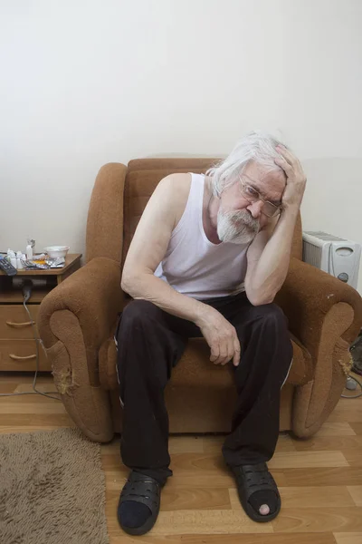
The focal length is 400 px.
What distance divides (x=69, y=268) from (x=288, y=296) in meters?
0.92

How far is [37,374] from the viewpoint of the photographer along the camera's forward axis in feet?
5.98

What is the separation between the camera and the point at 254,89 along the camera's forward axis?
5.88 feet

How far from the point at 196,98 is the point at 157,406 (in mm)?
1344

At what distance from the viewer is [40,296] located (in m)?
1.70

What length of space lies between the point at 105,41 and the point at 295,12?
32.4 inches

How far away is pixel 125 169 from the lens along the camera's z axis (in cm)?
172

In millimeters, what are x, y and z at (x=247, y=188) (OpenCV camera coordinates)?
(177, -223, 1070)

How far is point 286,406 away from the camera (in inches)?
53.1

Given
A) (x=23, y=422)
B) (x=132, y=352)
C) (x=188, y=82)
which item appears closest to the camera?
(x=132, y=352)

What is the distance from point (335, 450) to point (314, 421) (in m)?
0.13

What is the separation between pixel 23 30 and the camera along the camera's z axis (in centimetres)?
173

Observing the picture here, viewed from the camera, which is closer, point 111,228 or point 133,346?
point 133,346

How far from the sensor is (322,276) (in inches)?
49.8

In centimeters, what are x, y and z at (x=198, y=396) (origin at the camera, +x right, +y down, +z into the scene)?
(6, 41, 133)

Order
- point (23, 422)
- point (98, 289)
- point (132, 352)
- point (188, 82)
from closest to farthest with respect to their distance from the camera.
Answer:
point (132, 352)
point (98, 289)
point (23, 422)
point (188, 82)

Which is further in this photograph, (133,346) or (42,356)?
(42,356)

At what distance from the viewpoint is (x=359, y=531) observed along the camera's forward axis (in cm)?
105

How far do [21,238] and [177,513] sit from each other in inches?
55.5

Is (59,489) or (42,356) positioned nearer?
(59,489)

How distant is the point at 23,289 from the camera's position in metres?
1.69

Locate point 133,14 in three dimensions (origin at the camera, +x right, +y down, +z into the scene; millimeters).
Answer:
(-203, -1094, 1712)

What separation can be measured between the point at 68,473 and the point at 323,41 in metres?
1.95
